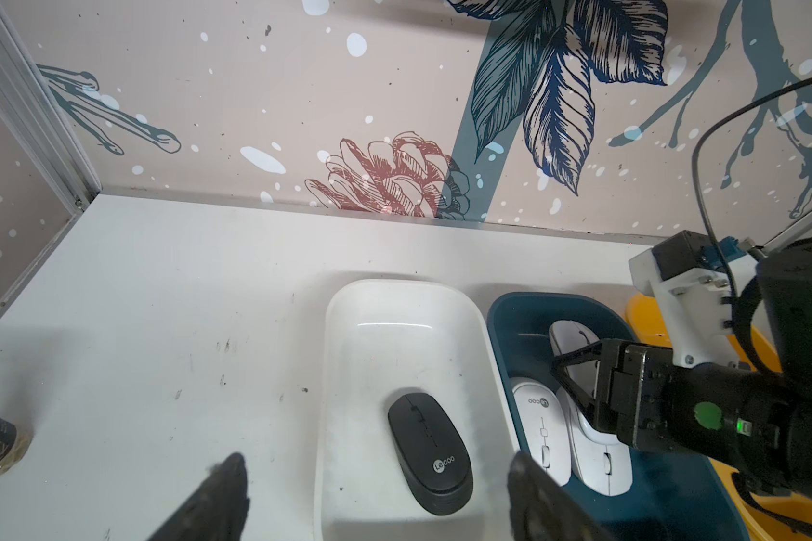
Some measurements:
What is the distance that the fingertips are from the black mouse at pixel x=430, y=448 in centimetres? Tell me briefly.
I estimate 21.5 centimeters.
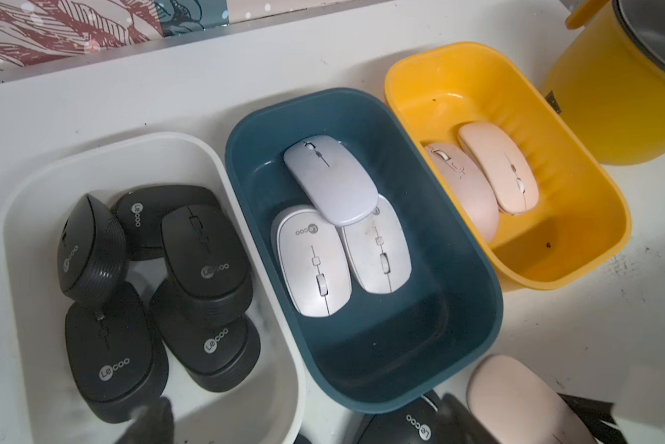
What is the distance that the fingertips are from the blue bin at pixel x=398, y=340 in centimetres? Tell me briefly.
I estimate 22.9 centimeters.
